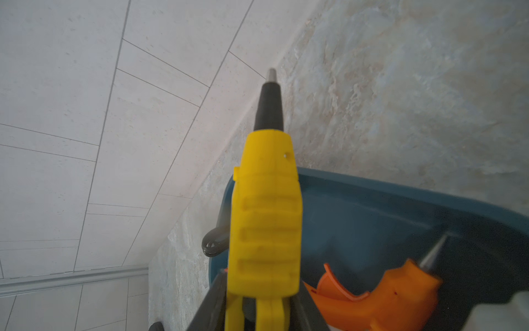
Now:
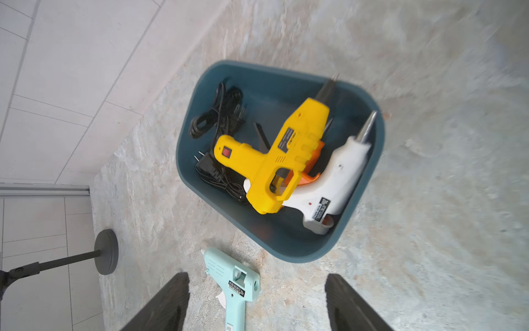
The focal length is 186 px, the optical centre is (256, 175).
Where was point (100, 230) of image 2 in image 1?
[153, 321]
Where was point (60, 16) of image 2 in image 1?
[119, 137]
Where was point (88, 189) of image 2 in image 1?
[147, 269]
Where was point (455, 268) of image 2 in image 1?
out of view
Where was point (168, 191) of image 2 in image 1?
hidden
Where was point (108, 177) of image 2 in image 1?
[162, 260]
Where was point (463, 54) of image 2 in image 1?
out of view
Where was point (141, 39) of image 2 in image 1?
[186, 137]
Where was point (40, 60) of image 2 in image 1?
[107, 173]
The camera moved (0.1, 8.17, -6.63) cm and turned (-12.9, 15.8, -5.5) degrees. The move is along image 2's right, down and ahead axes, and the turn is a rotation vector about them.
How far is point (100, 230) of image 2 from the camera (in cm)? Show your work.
Same point in image 1: (153, 321)
Lens distortion: small, but non-square pixels can throw off triangulation
Estimated depth: about 58.9 cm
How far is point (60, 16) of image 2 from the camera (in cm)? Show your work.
Same point in image 1: (119, 137)
Lens distortion: small, but non-square pixels can throw off triangulation
Estimated depth: about 29.3 cm
